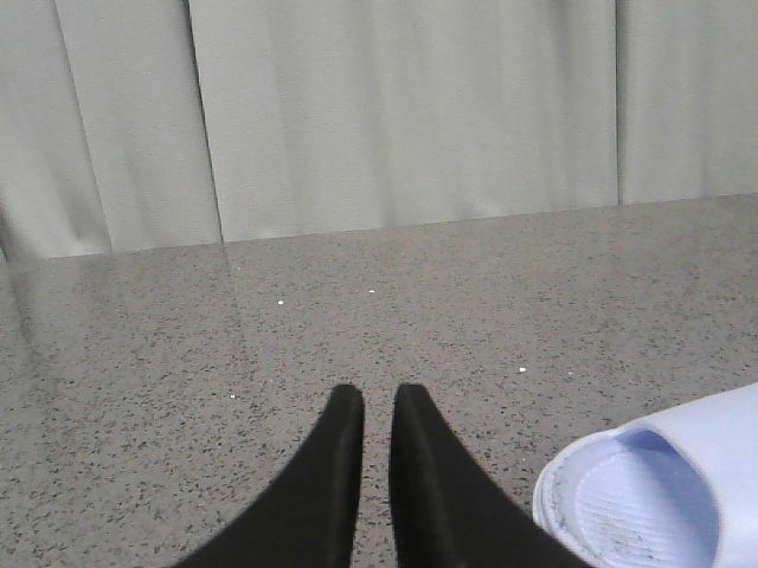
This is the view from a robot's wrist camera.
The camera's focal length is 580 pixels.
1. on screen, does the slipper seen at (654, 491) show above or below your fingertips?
Below
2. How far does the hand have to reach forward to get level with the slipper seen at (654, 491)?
Roughly 0.069 metres
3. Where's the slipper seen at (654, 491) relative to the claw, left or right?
Right
